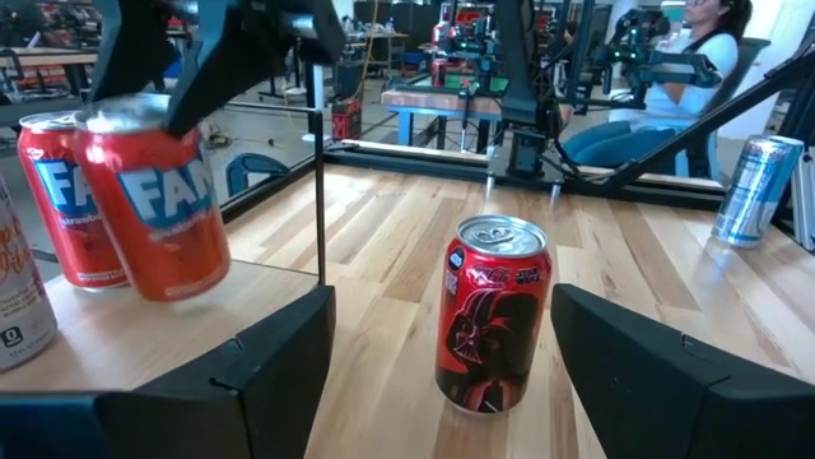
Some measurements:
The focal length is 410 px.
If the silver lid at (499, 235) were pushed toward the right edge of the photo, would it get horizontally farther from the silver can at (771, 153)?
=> No
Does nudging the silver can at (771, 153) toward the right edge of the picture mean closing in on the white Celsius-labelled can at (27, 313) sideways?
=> No
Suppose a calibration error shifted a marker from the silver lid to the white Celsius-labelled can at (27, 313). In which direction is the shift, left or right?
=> Left
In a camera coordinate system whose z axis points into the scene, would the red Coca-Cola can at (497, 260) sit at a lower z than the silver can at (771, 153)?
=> Yes
